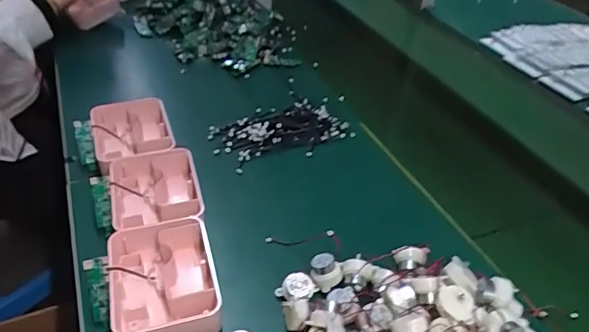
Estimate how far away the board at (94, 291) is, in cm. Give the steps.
Opposite edges: (95, 257), (96, 325)
Physical span ≈ 6.8 cm
Apparent span = √((96 - 95)² + (325 - 257)²) = 68 px
Focal length ≈ 480 px
Depth = focal length × physical span / apparent span = 480 × 6.8 / 68 = 48.0 cm
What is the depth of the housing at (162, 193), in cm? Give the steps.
Opposite edges: (109, 195), (197, 179)
Physical span ≈ 11.0 cm
Apparent span = √((197 - 109)² + (195 - 179)²) = 89 px
Depth = focal length × physical span / apparent span = 480 × 11.0 / 89 = 59.3 cm
